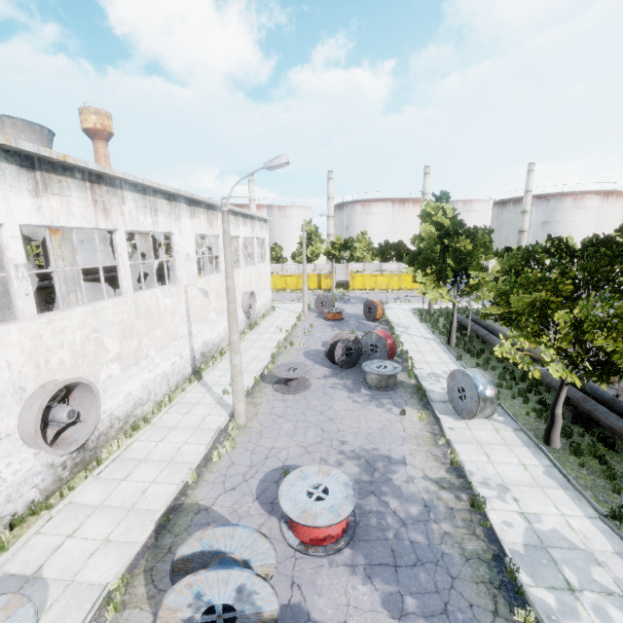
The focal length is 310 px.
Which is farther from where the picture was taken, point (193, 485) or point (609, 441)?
point (609, 441)

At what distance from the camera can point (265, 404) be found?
14648 millimetres

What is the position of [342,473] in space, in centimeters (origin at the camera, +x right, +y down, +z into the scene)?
(88, 467, 898)

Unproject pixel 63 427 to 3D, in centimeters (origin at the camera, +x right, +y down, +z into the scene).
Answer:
(-807, 379, 1015)

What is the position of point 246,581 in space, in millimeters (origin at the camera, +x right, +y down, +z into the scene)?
(-1105, 4610, 5316)

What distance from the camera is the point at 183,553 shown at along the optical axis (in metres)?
5.99

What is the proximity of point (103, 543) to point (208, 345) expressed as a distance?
41.5ft

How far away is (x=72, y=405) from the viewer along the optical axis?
10.4m

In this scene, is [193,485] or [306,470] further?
[193,485]

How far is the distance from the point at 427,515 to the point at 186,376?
13.4 metres

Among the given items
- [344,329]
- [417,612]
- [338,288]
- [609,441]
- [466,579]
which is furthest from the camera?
[338,288]

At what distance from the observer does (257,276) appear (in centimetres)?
3033

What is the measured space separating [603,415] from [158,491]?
1532cm

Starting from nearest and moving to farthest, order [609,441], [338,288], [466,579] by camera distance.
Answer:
[466,579]
[609,441]
[338,288]

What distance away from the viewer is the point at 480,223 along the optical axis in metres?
78.4

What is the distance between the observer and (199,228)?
60.7ft

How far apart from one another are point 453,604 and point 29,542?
10.3 m

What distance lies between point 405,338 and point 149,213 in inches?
748

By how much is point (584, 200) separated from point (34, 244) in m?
105

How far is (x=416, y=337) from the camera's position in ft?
80.2

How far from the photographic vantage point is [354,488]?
8.41 m

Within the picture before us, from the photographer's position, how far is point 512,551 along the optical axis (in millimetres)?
7543

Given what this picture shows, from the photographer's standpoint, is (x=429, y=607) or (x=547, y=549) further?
(x=547, y=549)
